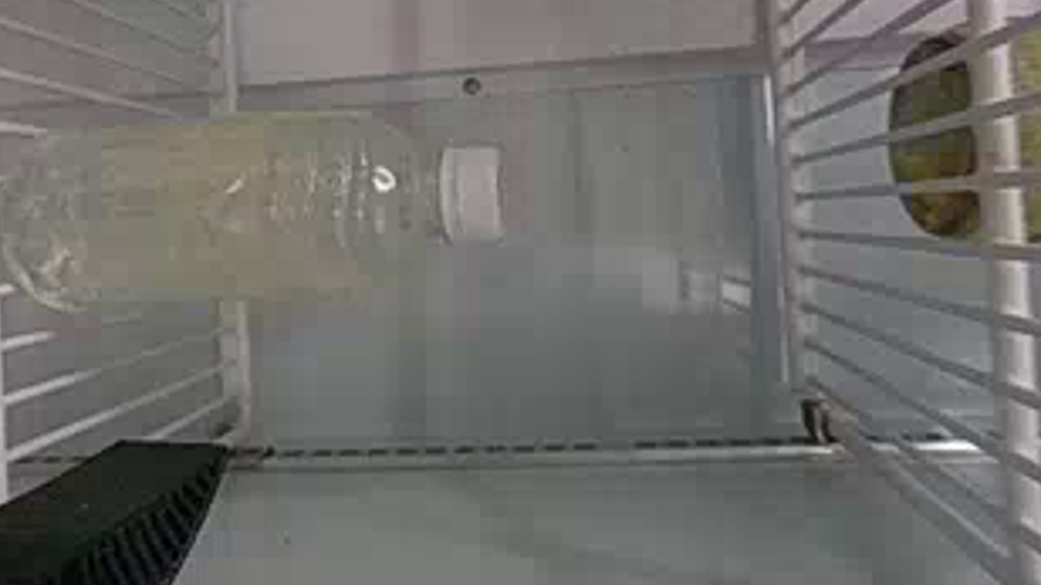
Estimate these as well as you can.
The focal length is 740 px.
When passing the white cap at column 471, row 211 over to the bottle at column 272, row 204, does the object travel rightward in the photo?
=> no
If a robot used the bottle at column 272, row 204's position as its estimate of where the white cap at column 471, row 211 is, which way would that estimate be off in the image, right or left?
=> left
